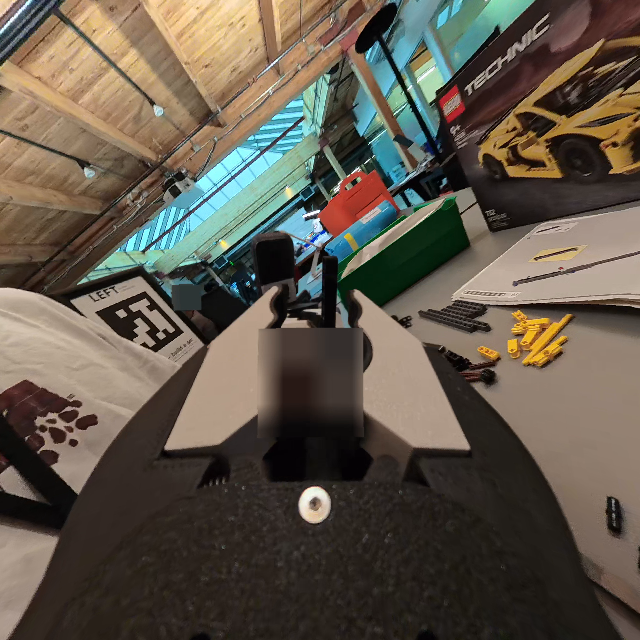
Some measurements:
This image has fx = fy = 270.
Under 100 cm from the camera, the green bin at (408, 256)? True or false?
True.
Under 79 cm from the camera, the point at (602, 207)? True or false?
True.
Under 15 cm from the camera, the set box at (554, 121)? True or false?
False.
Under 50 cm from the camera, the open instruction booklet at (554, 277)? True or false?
True.
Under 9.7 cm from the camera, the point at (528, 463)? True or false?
True.
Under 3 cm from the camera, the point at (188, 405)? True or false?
False.
